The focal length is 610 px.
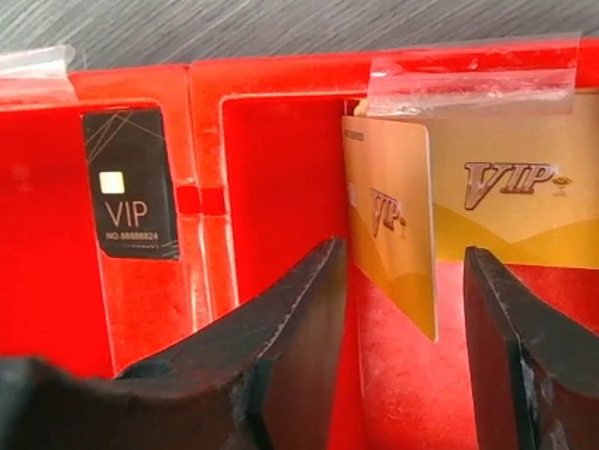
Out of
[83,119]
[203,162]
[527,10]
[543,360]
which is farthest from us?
[83,119]

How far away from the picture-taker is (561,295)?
194 mm

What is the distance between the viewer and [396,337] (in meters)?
0.231

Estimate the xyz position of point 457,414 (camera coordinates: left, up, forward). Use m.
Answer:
(-0.060, -0.071, 0.226)

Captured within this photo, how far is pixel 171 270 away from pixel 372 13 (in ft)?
0.449

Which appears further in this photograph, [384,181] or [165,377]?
[384,181]

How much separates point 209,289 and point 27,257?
0.393ft

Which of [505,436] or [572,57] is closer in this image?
[505,436]

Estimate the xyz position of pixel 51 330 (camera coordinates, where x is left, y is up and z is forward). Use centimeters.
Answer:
(9.8, -4.2, 27.2)

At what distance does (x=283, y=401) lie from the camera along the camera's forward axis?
8.3 cm

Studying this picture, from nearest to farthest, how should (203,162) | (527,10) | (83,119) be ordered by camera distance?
(203,162) → (527,10) → (83,119)

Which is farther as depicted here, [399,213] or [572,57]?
[399,213]

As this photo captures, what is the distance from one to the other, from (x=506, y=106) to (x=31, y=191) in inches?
7.78

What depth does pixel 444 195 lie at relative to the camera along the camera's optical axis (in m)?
0.197

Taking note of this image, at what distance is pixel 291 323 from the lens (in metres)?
0.096

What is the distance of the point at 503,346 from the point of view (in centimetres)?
8.4

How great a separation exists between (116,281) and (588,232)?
20.1cm

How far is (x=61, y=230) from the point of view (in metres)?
0.272

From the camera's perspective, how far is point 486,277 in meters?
0.113

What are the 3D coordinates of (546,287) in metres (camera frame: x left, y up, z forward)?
(-0.083, -0.021, 0.196)

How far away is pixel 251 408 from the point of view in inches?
2.69

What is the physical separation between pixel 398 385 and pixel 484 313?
0.147 meters

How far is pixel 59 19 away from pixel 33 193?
3.04 inches
